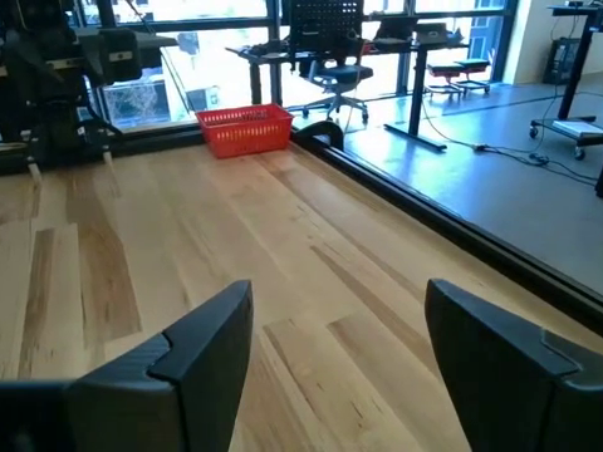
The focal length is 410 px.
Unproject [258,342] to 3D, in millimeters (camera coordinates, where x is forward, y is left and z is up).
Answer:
(323, 34, -92)

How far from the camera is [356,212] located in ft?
1.67

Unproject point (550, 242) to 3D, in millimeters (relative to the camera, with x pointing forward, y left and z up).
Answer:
(2072, -1289, -88)

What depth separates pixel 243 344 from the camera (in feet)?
0.30

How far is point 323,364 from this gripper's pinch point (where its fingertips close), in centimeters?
21.1

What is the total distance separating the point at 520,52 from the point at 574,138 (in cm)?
197.7

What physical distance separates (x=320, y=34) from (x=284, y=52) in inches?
11.70

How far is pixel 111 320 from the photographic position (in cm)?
34.4

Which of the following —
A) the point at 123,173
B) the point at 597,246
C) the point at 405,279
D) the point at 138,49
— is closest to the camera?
the point at 405,279

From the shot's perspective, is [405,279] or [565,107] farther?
[565,107]

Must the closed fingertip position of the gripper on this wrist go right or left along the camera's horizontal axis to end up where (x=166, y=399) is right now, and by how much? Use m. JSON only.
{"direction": "left", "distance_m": 0.030}

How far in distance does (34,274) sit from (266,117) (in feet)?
1.65

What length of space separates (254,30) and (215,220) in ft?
10.86

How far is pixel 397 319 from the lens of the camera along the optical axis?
0.34 m

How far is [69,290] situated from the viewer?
1.246ft

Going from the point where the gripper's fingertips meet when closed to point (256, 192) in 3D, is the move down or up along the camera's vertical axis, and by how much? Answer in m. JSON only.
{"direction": "up", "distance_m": 0.065}

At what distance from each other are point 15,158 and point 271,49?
2.50m

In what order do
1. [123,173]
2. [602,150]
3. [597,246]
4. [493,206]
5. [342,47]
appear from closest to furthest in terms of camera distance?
[123,173]
[597,246]
[493,206]
[342,47]
[602,150]

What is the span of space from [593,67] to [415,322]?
5.64 meters

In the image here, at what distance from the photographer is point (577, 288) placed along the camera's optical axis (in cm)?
34.3

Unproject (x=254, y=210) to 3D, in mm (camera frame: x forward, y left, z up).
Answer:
(519, 60, 20)

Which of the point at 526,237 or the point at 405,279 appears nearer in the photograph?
the point at 405,279

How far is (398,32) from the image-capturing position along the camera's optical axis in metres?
3.02

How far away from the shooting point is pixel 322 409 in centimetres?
26.8

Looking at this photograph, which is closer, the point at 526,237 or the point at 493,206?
the point at 526,237

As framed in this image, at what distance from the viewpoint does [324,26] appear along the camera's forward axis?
266.8 cm

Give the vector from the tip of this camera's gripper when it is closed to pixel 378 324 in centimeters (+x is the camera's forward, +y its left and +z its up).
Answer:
(22.9, -5.3, -6.3)
